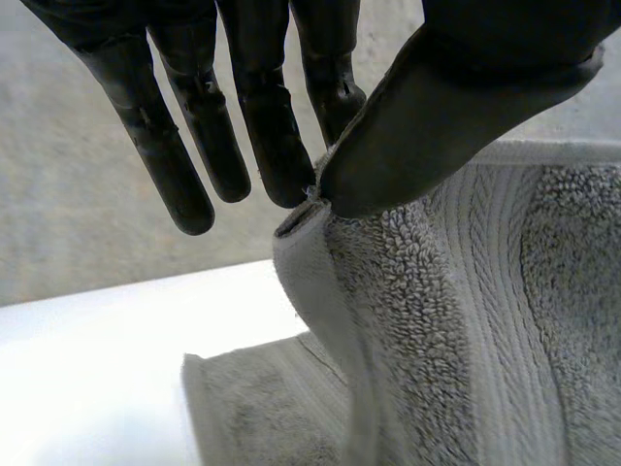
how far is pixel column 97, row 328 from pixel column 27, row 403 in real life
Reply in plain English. Estimated: 13.1 centimeters.
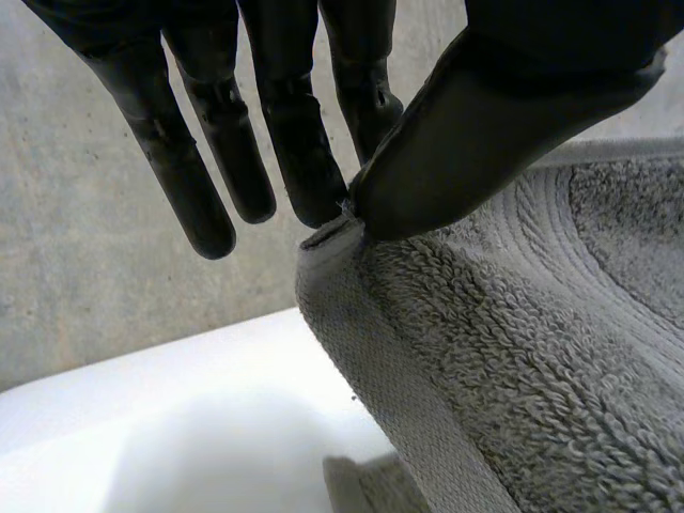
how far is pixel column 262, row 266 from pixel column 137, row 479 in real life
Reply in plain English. Estimated: 28.1 centimeters.
